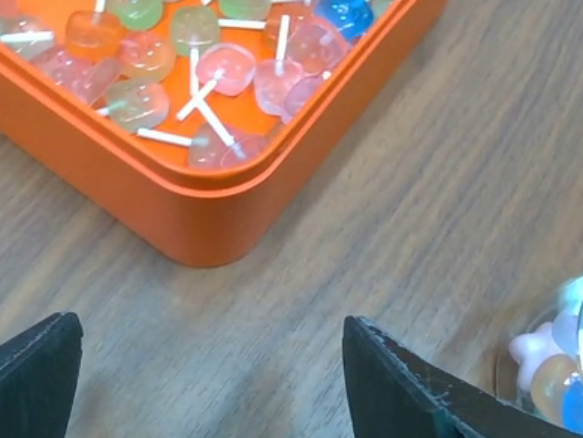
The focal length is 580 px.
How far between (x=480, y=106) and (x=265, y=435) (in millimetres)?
157

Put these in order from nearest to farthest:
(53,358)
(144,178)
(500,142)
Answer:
(53,358) → (144,178) → (500,142)

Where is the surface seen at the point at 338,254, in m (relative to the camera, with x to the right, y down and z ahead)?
(0.016, 0.013, 0.206)

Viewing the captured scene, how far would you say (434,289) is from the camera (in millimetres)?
207

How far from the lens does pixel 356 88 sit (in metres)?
0.19

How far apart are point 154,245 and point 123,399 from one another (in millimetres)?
50

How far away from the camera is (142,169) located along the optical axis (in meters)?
0.15

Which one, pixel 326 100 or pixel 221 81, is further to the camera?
pixel 221 81

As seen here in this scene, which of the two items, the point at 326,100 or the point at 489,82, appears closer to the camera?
the point at 326,100

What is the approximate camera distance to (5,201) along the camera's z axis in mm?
194

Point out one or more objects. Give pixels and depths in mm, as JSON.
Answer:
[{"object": "candies", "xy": [207, 21], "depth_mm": 235}, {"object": "orange tray", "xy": [132, 192], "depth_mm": 163}]

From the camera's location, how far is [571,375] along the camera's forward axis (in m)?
0.17

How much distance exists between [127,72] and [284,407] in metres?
0.14

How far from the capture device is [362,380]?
13.2cm

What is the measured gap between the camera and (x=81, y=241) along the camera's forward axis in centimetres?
19.3

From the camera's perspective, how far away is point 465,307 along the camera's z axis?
0.674 ft

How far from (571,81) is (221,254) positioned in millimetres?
175

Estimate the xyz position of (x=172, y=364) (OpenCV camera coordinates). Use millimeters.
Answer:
(-38, 46, 180)
